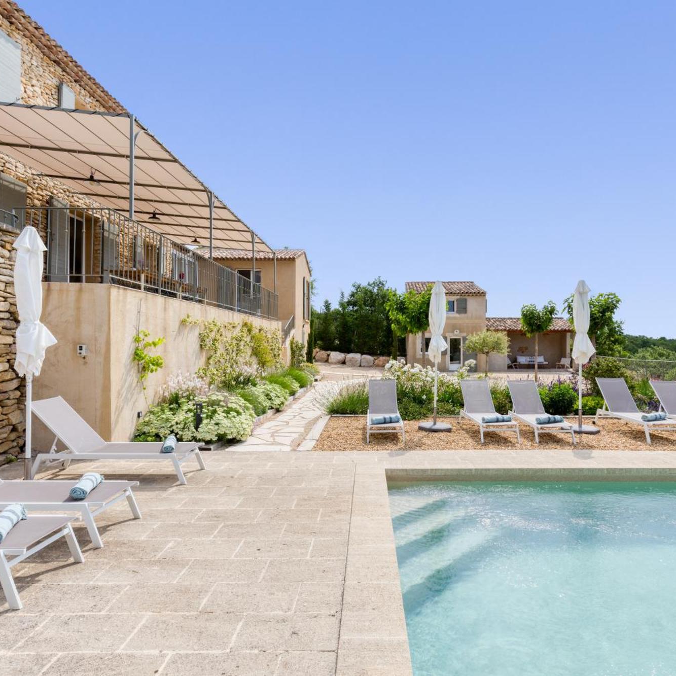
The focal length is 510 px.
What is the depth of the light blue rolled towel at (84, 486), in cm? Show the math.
Endpoints: (71, 499), (98, 473)
Real size ≈ 29.3 cm
Size in pixels = √((98 − 71)² + (499 − 473)²) = 37 px
Depth = focal length × real size ÷ size in pixels = 510 × 29.3 ÷ 37 = 403.9 cm
